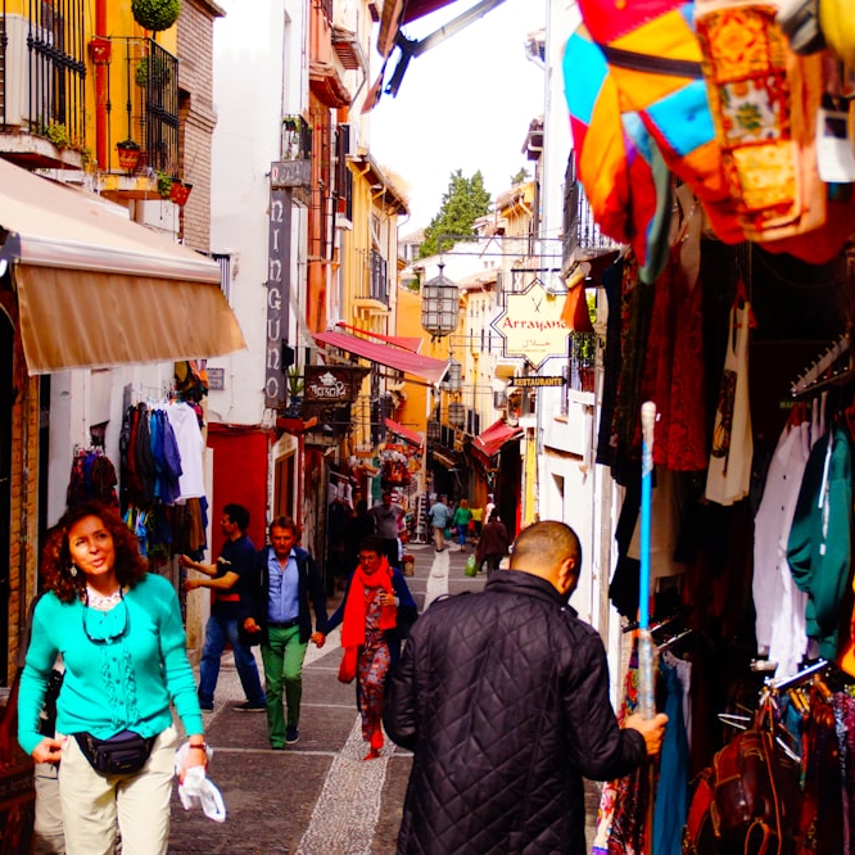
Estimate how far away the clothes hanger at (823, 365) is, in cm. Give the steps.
Edges: (791, 395), (849, 340)
Actual size ≈ 30.0 cm
Size in the image = √((849 - 791)² + (395 - 340)²) = 80 px
Focal length ≈ 1530 px
Distance = focal length · actual size / size in the image = 1530 · 30.0 / 80 = 573.8 cm
